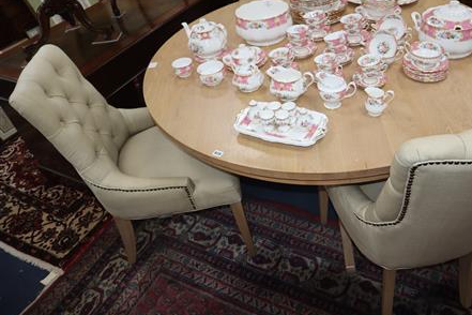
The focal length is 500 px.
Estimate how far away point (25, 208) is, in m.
2.507
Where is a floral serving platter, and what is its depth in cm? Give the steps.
Pixel: (293, 131)
Opposite edges: (236, 119), (326, 130)
Apparent span = √((326 − 236)² + (130 − 119)²) = 91 px
Physical span ≈ 28.5 cm
Depth = focal length × physical span ÷ apparent span = 500 × 28.5 ÷ 91 = 156.6 cm
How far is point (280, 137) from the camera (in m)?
1.539
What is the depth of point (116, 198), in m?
1.774
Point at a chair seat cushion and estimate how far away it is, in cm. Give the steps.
Pixel: (177, 164)
Opposite edges: (124, 144), (240, 197)
Apparent span = √((240 − 124)² + (197 − 144)²) = 128 px
Physical span ≈ 48.8 cm
Depth = focal length × physical span ÷ apparent span = 500 × 48.8 ÷ 128 = 190.6 cm
